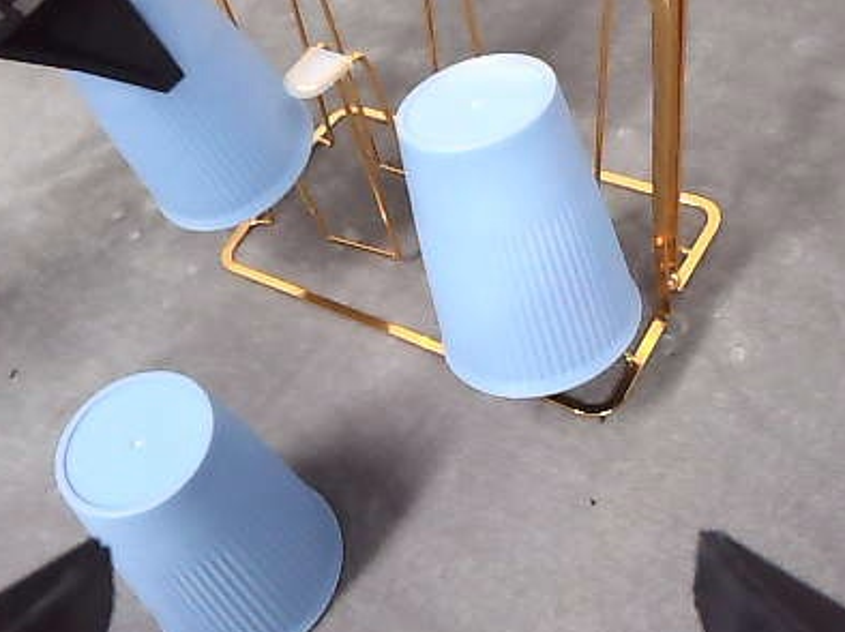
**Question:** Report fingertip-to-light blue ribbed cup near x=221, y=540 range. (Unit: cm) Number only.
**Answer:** 22.2

